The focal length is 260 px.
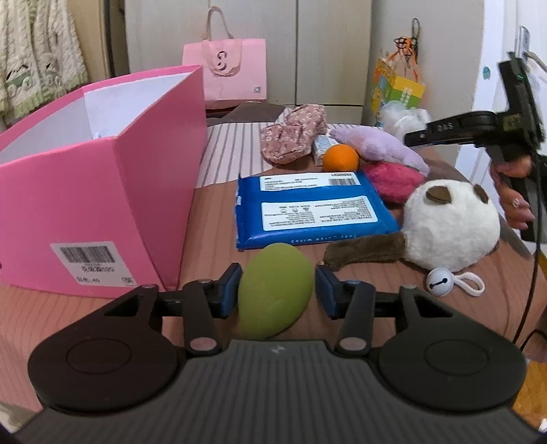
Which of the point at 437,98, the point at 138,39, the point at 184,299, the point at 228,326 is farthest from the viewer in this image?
the point at 138,39

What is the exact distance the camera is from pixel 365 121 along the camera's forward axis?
1.148 metres

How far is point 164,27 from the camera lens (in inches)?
28.75

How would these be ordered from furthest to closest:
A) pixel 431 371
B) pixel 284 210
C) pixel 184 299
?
pixel 284 210, pixel 184 299, pixel 431 371

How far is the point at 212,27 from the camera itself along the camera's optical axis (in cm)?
77.8

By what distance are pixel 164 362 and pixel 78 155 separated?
83 millimetres

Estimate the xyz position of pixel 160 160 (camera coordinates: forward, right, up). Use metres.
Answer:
(0.141, -0.070, 0.031)

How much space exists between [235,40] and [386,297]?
3.209ft

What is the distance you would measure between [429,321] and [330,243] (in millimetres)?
123

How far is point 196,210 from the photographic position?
0.222 meters

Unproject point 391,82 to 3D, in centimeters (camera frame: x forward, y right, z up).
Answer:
(67.0, 36.2, 40.6)

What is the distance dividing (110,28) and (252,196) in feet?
2.755

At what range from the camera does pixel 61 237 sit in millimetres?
100

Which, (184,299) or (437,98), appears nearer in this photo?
(184,299)

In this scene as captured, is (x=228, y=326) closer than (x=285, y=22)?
Yes

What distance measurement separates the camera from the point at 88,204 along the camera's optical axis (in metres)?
0.092

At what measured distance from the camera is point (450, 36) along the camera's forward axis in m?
0.474

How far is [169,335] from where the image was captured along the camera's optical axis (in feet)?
0.416

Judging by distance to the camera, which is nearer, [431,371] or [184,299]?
[431,371]

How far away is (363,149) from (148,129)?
18.9 centimetres

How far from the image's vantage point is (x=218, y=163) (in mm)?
293

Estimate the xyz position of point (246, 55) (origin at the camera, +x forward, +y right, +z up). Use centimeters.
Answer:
(79.8, -11.0, 56.6)

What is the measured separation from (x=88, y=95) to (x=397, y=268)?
0.452 meters
